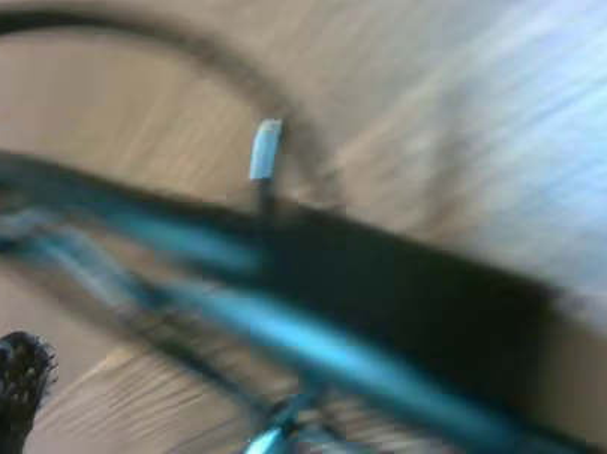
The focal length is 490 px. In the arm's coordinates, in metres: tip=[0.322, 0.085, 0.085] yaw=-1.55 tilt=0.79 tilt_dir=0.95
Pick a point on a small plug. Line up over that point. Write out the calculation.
Small plug: at (266, 150)
Going straight down, the gripper lands at: (460, 287)
Gap right in the picture ~ -0.093 m
Gap up in the picture ~ 0.051 m
Picture right, in the arm's axes = (cos(yaw), sin(yaw)) = (cos(-1.55), sin(-1.55)) = (0.021, -1.000)
Picture up, in the arm's axes = (-sin(yaw), cos(yaw)) = (1.000, 0.021)
Move = gap right * picture right + gap up * picture up = -0.093 * (0.021, -1.000) + 0.051 * (1.000, 0.021) = (0.049, 0.094) m
New position = tip + move = (0.322, 0.085) + (0.049, 0.094) = (0.371, 0.179) m
Length of the move = sqrt(0.049**2 + 0.094**2) = 0.106 m
Lined up to begin with (within 0.02 m)? 0.106 >= 0.02, so no
